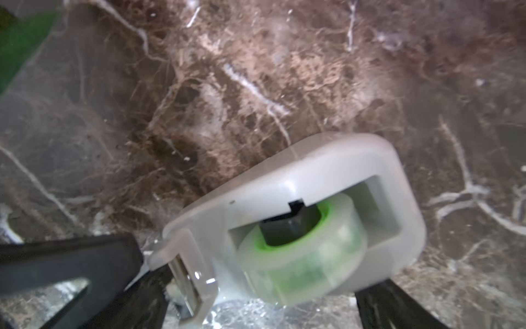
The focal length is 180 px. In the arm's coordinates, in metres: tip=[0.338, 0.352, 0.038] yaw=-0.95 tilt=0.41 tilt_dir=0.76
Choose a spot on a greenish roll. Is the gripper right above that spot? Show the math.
Greenish roll: at (293, 272)
Going straight down, the gripper lands at: (265, 243)
Gap right in the image ≈ 0.012 m
Gap up in the image ≈ 0.020 m (measured parallel to the ground, though from here the point appears below the landing spot)
Image right, in the arm's axes = (cos(yaw), sin(yaw)) = (cos(-0.95), sin(-0.95)) = (0.582, -0.813)
Image up, in the arm's axes = (-sin(yaw), cos(yaw)) = (0.813, 0.582)
Move = gap right · image right + gap up · image up = 0.012 · (0.582, -0.813) + 0.020 · (0.813, 0.582) = (0.023, 0.002) m
Target = tip + move = (0.338, 0.352) + (0.023, 0.002) = (0.361, 0.354) m
Distance to move = √(0.023² + 0.002²) = 0.023 m
Lined up (within 0.02 m)? 0.023 ≥ 0.02, so no
